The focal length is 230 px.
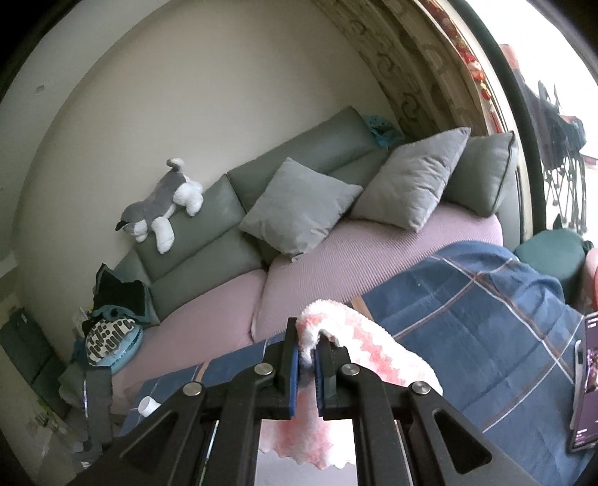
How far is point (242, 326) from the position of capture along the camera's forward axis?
2.259 feet

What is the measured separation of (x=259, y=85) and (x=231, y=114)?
0.25 m

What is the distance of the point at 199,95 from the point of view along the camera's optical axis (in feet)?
3.45

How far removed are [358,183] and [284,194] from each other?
1.065 ft

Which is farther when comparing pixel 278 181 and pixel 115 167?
pixel 115 167

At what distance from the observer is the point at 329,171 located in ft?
3.44

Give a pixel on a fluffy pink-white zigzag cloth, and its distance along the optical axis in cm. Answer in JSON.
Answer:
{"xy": [359, 348], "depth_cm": 11.6}

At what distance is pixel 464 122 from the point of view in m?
0.60

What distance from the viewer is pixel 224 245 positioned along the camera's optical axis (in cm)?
109.9

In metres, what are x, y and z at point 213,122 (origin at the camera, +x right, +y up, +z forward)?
(-0.544, 0.858, 1.123)

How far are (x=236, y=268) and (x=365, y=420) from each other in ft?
3.57

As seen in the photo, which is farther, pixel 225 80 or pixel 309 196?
pixel 225 80

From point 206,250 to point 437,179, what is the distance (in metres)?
1.07

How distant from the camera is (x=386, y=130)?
1.09 metres

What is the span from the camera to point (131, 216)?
1.06m

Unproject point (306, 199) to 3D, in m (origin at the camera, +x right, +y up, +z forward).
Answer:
(0.014, 0.244, 0.849)

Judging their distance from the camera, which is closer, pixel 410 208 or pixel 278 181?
pixel 410 208

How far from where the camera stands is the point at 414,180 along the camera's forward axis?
1.815 ft
